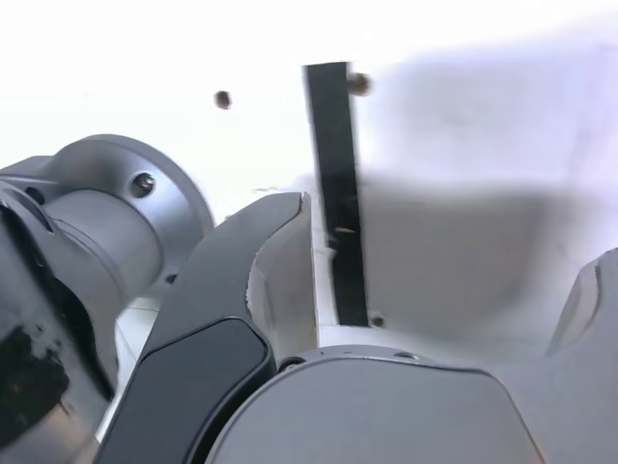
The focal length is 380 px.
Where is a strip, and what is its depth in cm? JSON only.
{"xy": [338, 193], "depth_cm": 19.1}
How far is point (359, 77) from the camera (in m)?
0.161
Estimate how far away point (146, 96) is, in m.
0.188
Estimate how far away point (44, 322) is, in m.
0.147
